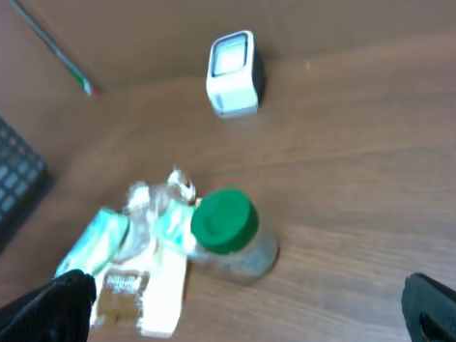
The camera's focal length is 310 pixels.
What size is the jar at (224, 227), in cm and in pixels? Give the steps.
Actual size ≈ 10.3 cm
Edge pixels: (204, 197), (259, 276)
Size in the image = sqrt((259 - 204)^2 + (276 - 197)^2) = 96 px
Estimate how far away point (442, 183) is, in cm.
32.6
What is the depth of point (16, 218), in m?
0.613
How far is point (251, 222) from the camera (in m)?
0.296
